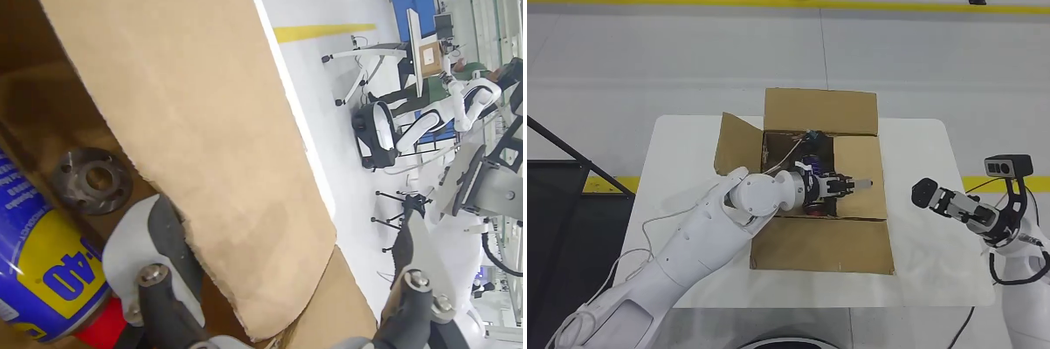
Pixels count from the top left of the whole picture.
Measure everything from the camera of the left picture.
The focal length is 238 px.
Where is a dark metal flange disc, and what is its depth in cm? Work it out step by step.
Position in the image: (93, 182)
Edges: (74, 208), (112, 154)
Size in the image = √((112 − 74)² + (208 − 154)²) = 66 px
Real size ≈ 5.3 cm
Distance = focal length × real size ÷ size in the image = 238 × 5.3 ÷ 66 = 19.1 cm
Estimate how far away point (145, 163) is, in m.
0.10
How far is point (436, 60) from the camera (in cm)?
198.1
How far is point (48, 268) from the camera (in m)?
0.13
